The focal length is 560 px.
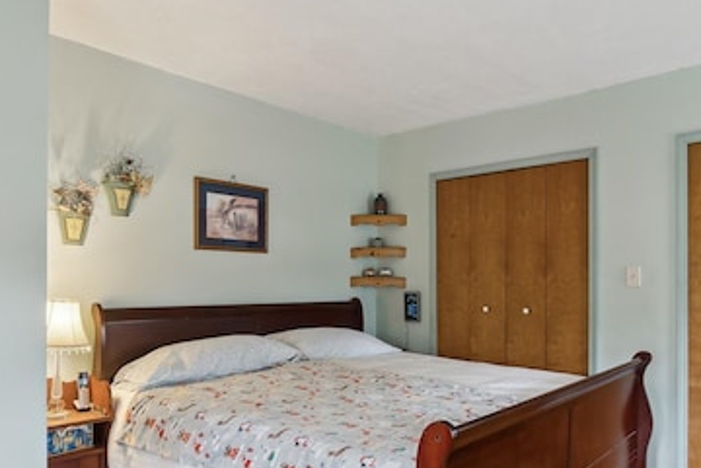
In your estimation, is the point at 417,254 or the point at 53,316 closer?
the point at 53,316

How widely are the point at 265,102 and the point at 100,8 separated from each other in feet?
4.57

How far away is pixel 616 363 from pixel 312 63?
257 cm

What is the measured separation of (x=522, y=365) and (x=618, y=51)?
205cm

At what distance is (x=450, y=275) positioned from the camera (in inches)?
167

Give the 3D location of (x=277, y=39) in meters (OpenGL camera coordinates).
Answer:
(-0.36, 0.98, -3.02)

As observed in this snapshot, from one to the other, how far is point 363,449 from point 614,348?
2.25 m

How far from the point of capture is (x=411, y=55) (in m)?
3.16

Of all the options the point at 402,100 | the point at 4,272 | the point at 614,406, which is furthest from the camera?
the point at 402,100

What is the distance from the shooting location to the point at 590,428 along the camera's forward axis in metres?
2.35

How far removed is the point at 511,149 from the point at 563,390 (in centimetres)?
224

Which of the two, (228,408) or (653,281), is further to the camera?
(653,281)

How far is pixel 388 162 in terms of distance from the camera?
4733 mm

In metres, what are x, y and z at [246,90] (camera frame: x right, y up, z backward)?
(-0.67, 0.92, -3.83)

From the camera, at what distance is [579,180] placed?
3.57 meters

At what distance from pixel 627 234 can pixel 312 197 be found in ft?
7.27

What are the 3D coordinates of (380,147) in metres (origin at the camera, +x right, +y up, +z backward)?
(0.27, 0.72, -4.81)

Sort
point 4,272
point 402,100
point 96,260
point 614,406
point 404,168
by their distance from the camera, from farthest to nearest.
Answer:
point 404,168 > point 402,100 > point 96,260 > point 614,406 > point 4,272

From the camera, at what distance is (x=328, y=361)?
3.50 m

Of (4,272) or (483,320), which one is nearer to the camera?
(4,272)

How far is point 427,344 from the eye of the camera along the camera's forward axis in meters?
4.35

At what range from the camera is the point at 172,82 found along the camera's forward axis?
11.6 feet

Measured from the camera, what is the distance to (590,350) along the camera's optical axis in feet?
11.2
